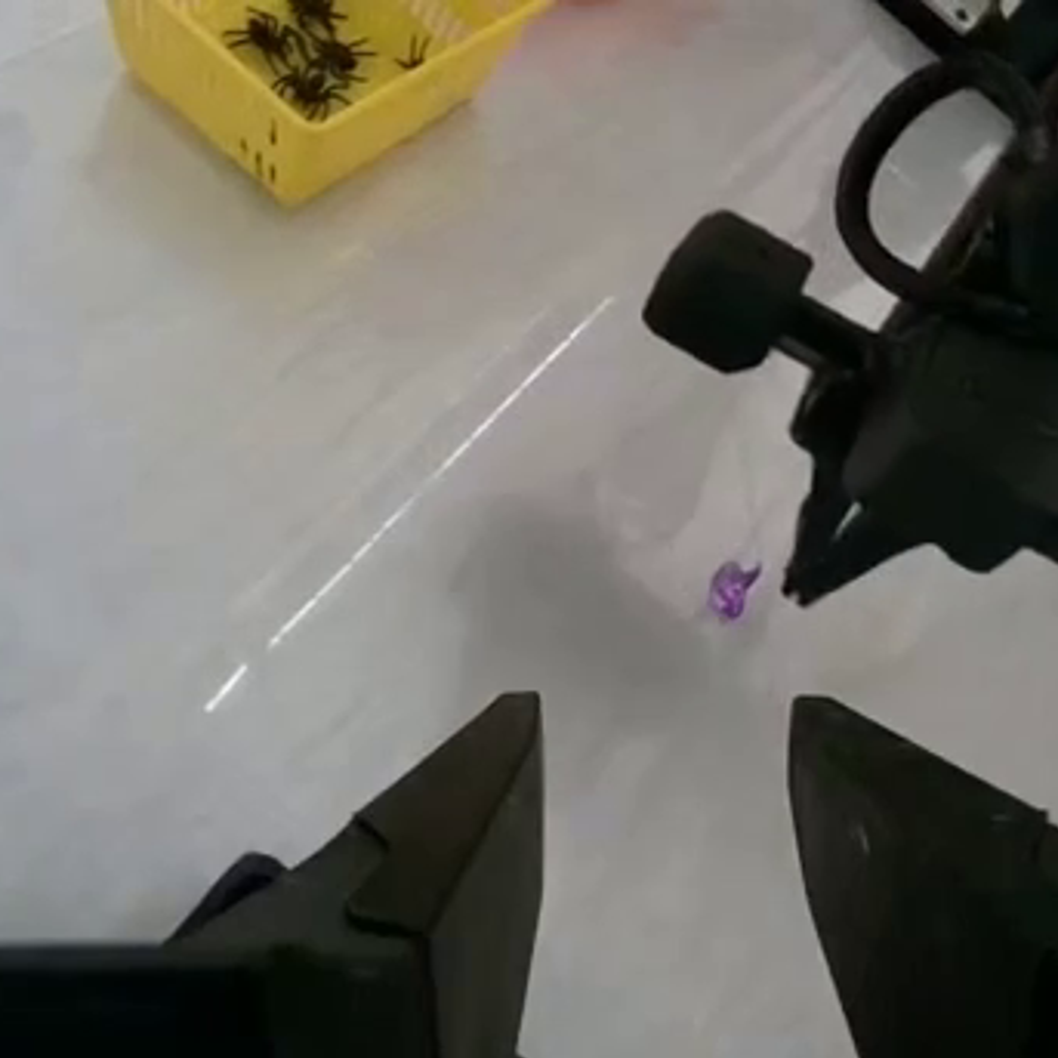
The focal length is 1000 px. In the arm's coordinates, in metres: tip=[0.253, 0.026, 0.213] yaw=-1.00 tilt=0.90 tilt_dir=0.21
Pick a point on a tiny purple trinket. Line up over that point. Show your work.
Tiny purple trinket: pixel (732, 587)
Where the gripper would land: (314, 951)
Error right in the image ≈ 0.147 m
Error up in the image ≈ 0.141 m
Image right, in the arm's axes = (cos(yaw), sin(yaw)) = (cos(-1.00), sin(-1.00)) = (0.540, -0.841)
Image up, in the arm's axes = (-sin(yaw), cos(yaw)) = (0.841, 0.540)
Move = error right × image right + error up × image up = 0.147 × (0.540, -0.841) + 0.141 × (0.841, 0.540) = (0.198, -0.047) m
Target = tip + move = (0.253, 0.026) + (0.198, -0.047) = (0.451, -0.021) m
Length of the move = √(0.198² + (-0.047)²) = 0.204 m
Lined up to begin with (within 0.02 m)? 0.204 ≥ 0.02, so no
